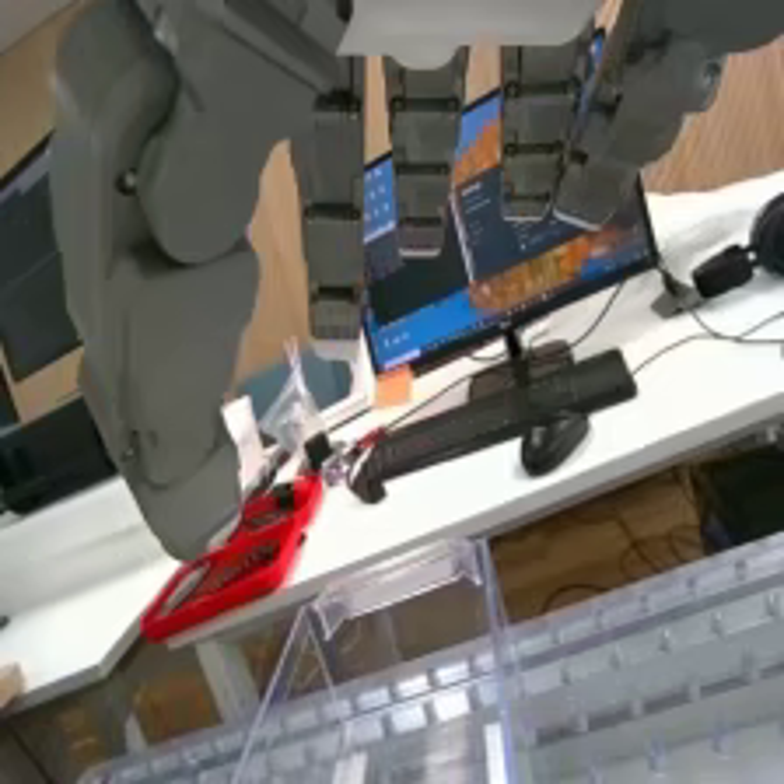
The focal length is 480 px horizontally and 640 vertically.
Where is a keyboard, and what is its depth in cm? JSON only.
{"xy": [600, 383], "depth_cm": 70.2}
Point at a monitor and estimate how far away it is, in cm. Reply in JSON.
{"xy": [491, 274], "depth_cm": 90.8}
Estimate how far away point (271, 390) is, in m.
2.598
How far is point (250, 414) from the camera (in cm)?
125.4
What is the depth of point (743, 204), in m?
0.878
